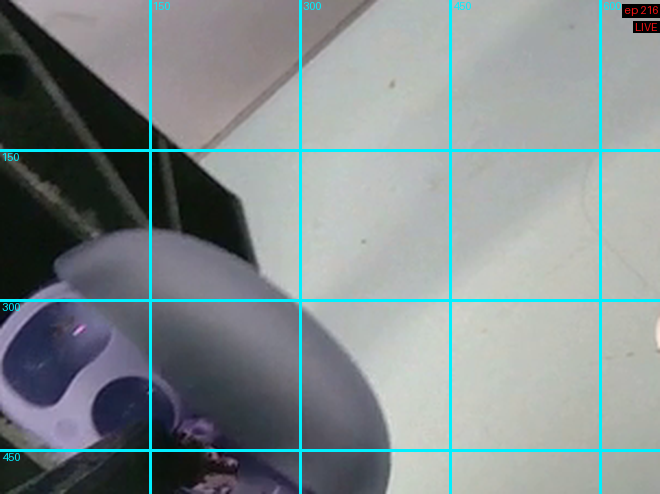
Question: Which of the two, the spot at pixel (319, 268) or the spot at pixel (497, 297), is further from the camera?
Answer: spot at pixel (319, 268)

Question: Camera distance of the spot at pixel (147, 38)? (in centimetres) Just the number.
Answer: 74.6

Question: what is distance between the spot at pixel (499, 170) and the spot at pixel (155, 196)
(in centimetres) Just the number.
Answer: 40.8

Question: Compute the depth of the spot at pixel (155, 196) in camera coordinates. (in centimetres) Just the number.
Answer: 19.7

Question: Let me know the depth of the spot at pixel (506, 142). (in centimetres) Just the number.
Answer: 58.4

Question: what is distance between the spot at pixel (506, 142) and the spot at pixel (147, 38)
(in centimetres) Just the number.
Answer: 31.0

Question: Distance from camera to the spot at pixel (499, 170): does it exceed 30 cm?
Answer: Yes.

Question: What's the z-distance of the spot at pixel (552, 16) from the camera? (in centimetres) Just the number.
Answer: 60.1

